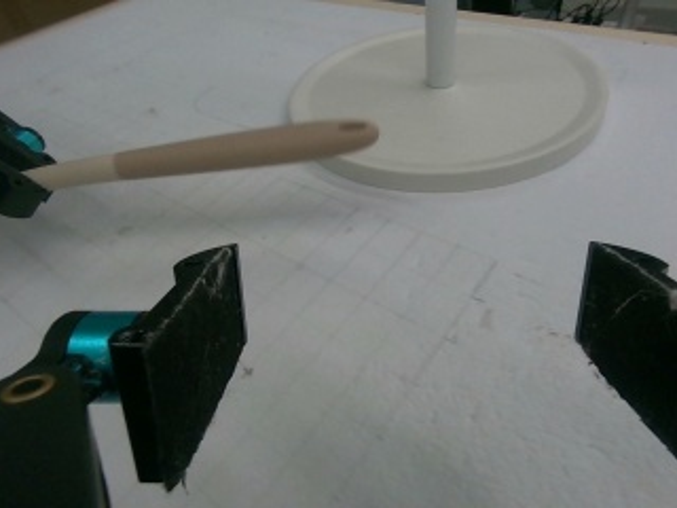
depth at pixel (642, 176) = 23 cm
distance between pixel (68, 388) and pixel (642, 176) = 26 cm
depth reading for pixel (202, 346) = 8 cm
